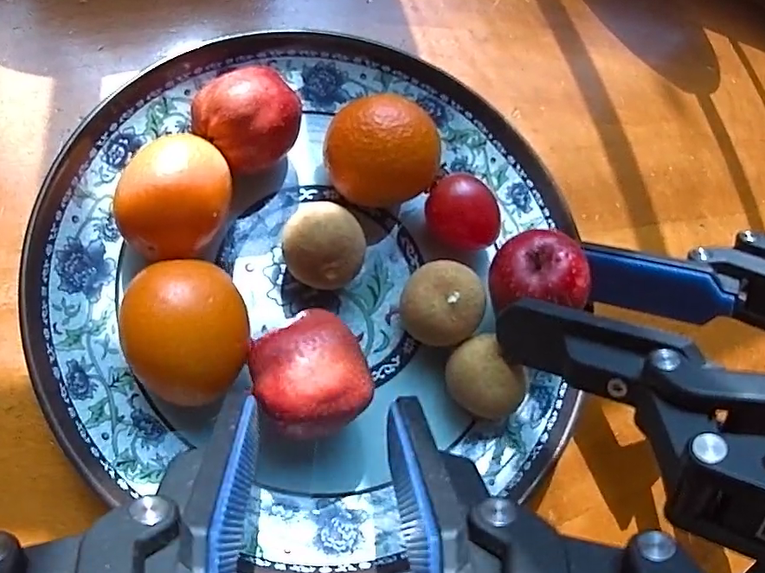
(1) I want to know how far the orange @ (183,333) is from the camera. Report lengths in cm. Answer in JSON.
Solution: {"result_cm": 12.0}
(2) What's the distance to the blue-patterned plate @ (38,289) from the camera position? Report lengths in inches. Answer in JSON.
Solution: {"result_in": 5.1}
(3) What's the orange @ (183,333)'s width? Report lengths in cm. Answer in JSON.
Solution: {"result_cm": 3.2}
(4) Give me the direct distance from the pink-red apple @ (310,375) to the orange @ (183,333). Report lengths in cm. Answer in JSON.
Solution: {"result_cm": 3.1}
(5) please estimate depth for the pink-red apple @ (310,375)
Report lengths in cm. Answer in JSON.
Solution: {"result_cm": 11.9}
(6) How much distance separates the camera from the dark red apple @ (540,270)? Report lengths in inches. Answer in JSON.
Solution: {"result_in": 5.3}
